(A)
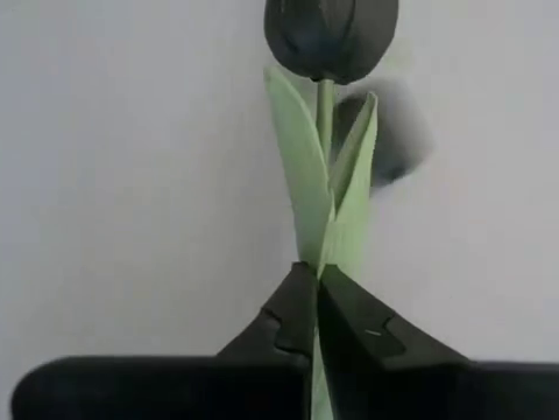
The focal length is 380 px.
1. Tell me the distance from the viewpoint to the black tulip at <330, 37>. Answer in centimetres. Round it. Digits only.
11
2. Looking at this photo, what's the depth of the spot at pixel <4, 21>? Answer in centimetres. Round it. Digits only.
20
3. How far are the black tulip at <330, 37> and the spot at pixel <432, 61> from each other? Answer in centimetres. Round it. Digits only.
11
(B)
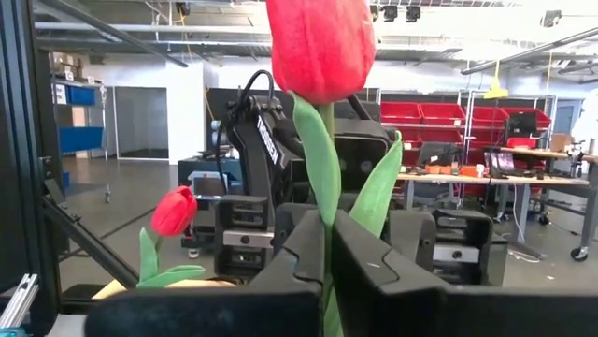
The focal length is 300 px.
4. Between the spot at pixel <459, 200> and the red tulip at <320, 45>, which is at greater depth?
spot at pixel <459, 200>
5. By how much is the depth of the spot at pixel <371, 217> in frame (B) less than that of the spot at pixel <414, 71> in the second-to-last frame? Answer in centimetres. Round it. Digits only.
9
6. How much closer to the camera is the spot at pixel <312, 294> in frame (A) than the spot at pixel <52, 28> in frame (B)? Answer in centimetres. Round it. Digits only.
412
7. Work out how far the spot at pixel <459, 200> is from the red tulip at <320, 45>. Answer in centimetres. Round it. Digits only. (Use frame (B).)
417
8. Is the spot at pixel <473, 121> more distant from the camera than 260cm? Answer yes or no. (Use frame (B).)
yes
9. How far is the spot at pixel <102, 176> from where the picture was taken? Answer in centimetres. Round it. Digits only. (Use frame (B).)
443
